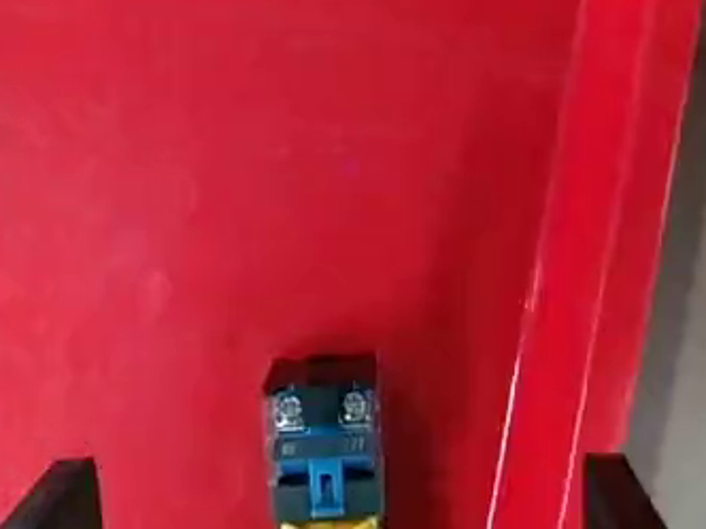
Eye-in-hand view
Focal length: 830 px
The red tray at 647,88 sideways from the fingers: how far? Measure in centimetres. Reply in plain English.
From here, 7.3 centimeters to the right.
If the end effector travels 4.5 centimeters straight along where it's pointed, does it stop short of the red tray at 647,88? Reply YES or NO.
YES
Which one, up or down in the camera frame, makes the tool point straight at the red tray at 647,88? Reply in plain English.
Move up in the image.
